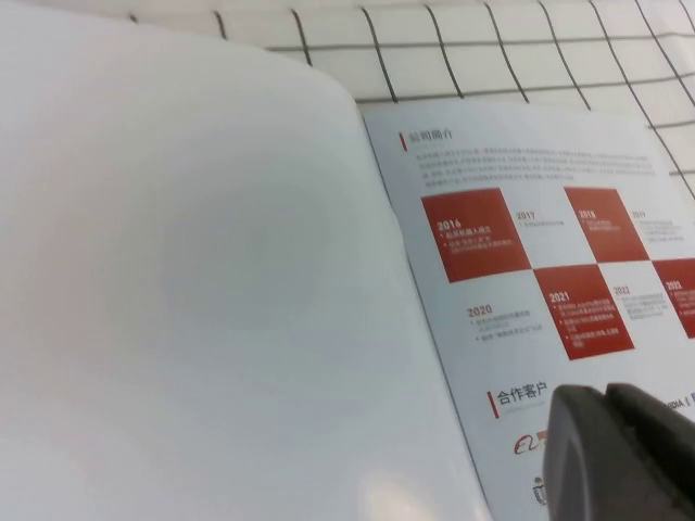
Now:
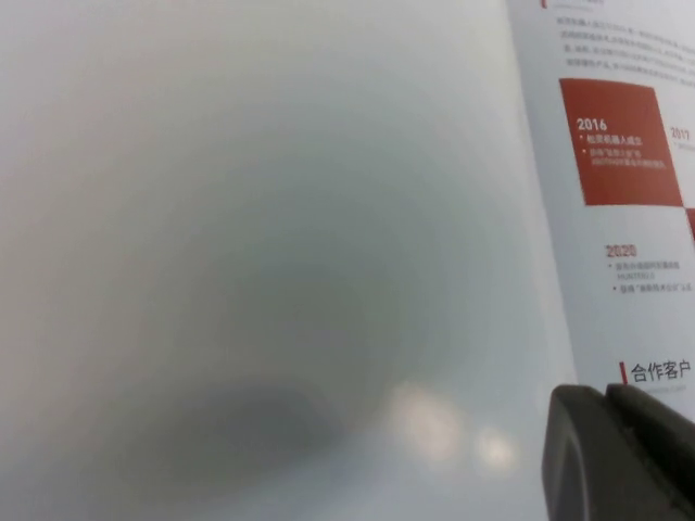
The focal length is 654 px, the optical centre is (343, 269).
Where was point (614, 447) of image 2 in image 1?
on the gripper
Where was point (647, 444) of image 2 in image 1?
on the gripper
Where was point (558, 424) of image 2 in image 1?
on the gripper
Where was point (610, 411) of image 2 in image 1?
on the gripper
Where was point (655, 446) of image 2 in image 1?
on the gripper
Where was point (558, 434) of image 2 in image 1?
on the gripper
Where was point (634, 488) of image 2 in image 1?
on the gripper
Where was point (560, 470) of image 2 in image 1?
on the gripper
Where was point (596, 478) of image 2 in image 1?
on the gripper
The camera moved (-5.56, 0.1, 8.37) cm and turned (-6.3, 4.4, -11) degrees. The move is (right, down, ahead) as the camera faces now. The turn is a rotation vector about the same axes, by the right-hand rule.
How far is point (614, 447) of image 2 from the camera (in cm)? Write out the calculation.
Same point in image 1: it moves with the camera, so can't triangulate
Estimated depth ≈ 8.8 cm
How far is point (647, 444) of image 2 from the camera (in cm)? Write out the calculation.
Same point in image 1: it moves with the camera, so can't triangulate
Estimated depth ≈ 9.2 cm
